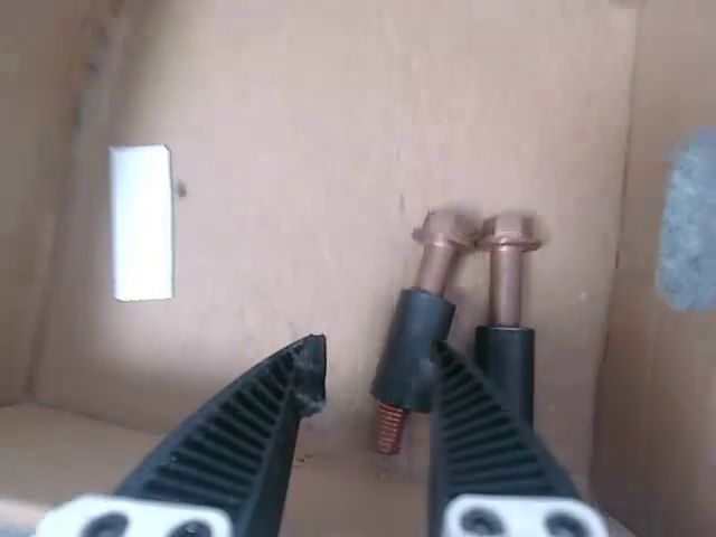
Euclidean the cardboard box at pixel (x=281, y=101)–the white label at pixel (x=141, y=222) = 6.3 cm
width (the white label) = 1.9 cm
